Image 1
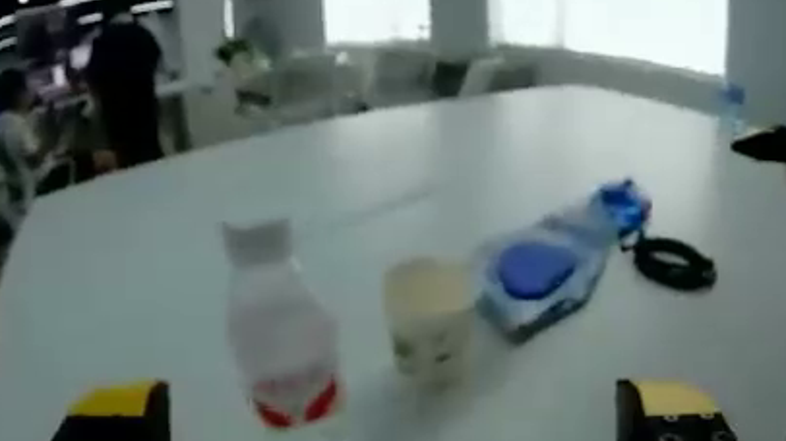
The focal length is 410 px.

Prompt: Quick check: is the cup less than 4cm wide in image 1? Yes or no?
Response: no

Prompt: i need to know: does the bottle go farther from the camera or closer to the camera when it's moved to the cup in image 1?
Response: farther

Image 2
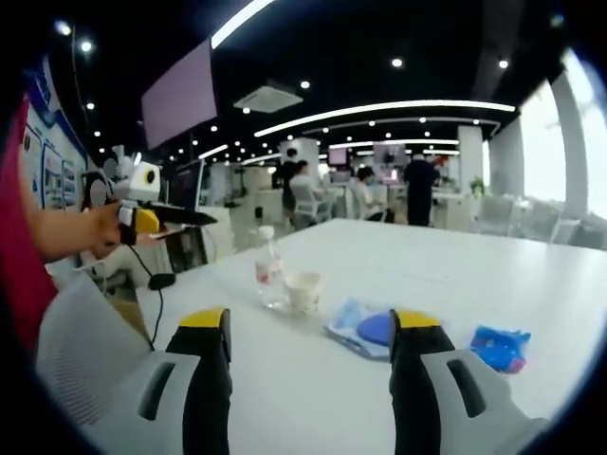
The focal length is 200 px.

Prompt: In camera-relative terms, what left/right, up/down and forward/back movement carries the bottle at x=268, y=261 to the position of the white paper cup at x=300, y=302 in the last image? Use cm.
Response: 6.5cm right; 7.4cm down; 4.0cm back

